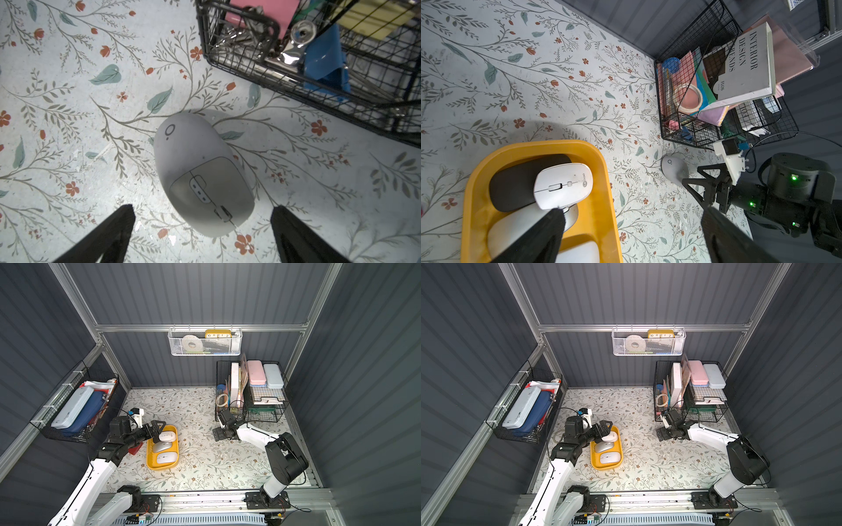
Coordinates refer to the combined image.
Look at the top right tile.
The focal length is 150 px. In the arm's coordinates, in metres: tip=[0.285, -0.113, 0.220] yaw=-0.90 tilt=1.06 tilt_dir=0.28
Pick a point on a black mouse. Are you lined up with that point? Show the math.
Black mouse: pixel (512, 182)
Going straight down, the gripper lands at: (561, 212)
Error right in the image ~ -0.077 m
Error up in the image ~ 0.036 m
Image right, in the arm's axes = (cos(yaw), sin(yaw)) = (cos(-0.90), sin(-0.90)) = (0.622, -0.783)
Image up, in the arm's axes = (-sin(yaw), cos(yaw)) = (0.783, 0.622)
Move = error right * image right + error up * image up = -0.077 * (0.622, -0.783) + 0.036 * (0.783, 0.622) = (-0.020, 0.083) m
Goal = tip + move = (0.285, -0.113) + (-0.020, 0.083) = (0.265, -0.030) m
Length of the move = sqrt((-0.020)**2 + 0.083**2) = 0.085 m
Lined up (within 0.02 m)? 0.085 >= 0.02, so no
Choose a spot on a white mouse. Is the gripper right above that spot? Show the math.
White mouse: pixel (563, 185)
Going straight down, the gripper lands at: (561, 212)
Error right in the image ~ -0.016 m
Error up in the image ~ 0.033 m
Image right, in the arm's axes = (cos(yaw), sin(yaw)) = (cos(-0.90), sin(-0.90)) = (0.622, -0.783)
Image up, in the arm's axes = (-sin(yaw), cos(yaw)) = (0.783, 0.622)
Move = error right * image right + error up * image up = -0.016 * (0.622, -0.783) + 0.033 * (0.783, 0.622) = (0.016, 0.033) m
Goal = tip + move = (0.285, -0.113) + (0.016, 0.033) = (0.301, -0.080) m
Length of the move = sqrt(0.016**2 + 0.033**2) = 0.037 m
Lined up (within 0.02 m)? 0.037 >= 0.02, so no
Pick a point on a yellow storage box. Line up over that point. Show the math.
Yellow storage box: pixel (603, 205)
Going straight down, the gripper lands at: (561, 212)
Error right in the image ~ 0.054 m
Error up in the image ~ 0.011 m
Image right, in the arm's axes = (cos(yaw), sin(yaw)) = (cos(-0.90), sin(-0.90)) = (0.622, -0.783)
Image up, in the arm's axes = (-sin(yaw), cos(yaw)) = (0.783, 0.622)
Move = error right * image right + error up * image up = 0.054 * (0.622, -0.783) + 0.011 * (0.783, 0.622) = (0.042, -0.035) m
Goal = tip + move = (0.285, -0.113) + (0.042, -0.035) = (0.327, -0.148) m
Length of the move = sqrt(0.042**2 + (-0.035)**2) = 0.055 m
Lined up already (within 0.02 m)? 0.055 >= 0.02, so no
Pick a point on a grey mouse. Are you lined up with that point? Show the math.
Grey mouse: pixel (673, 168)
Going straight down, the gripper lands at: (561, 212)
Error right in the image ~ 0.265 m
Error up in the image ~ 0.099 m
Image right, in the arm's axes = (cos(yaw), sin(yaw)) = (cos(-0.90), sin(-0.90)) = (0.622, -0.783)
Image up, in the arm's axes = (-sin(yaw), cos(yaw)) = (0.783, 0.622)
Move = error right * image right + error up * image up = 0.265 * (0.622, -0.783) + 0.099 * (0.783, 0.622) = (0.242, -0.146) m
Goal = tip + move = (0.285, -0.113) + (0.242, -0.146) = (0.527, -0.259) m
Length of the move = sqrt(0.242**2 + (-0.146)**2) = 0.283 m
Lined up (within 0.02 m)? 0.283 >= 0.02, so no
